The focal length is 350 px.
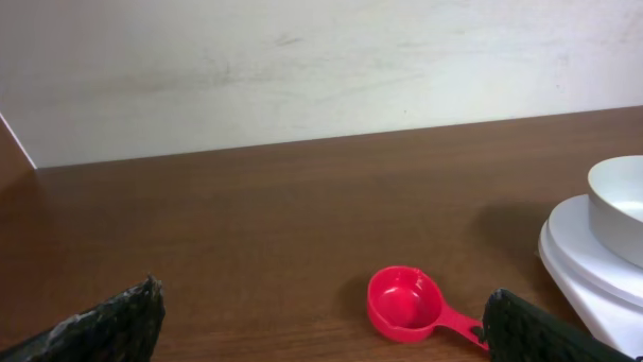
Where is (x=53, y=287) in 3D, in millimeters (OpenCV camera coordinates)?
(-285, 113, 369)

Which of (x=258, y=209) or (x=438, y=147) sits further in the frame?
(x=438, y=147)

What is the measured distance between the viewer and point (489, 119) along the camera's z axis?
61.3cm

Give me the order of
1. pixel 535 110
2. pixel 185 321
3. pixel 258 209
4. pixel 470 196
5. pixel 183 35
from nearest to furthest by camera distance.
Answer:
1. pixel 185 321
2. pixel 470 196
3. pixel 258 209
4. pixel 183 35
5. pixel 535 110

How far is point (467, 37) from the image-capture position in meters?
0.55

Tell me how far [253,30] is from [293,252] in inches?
14.45

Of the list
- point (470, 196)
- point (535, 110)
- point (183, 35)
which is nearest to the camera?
point (470, 196)

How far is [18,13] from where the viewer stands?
0.54 metres

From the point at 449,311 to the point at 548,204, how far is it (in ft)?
0.73

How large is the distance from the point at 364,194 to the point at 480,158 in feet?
0.63

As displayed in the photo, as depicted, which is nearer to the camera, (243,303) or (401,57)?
(243,303)

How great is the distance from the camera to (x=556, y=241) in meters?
0.29

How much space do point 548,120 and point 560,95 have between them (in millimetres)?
50

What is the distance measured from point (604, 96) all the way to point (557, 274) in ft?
1.61

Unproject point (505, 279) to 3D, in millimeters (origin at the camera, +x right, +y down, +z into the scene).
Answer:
(168, 90, 308)

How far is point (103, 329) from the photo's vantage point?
71 millimetres

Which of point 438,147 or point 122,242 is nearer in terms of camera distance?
point 122,242

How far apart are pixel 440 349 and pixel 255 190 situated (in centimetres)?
32.4

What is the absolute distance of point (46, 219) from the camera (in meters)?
0.49

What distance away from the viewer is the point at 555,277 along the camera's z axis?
28.4cm

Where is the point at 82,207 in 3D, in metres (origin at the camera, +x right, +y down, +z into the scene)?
(-0.353, 0.039, 0.511)

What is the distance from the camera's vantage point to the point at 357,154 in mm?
559

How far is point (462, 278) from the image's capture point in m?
0.32
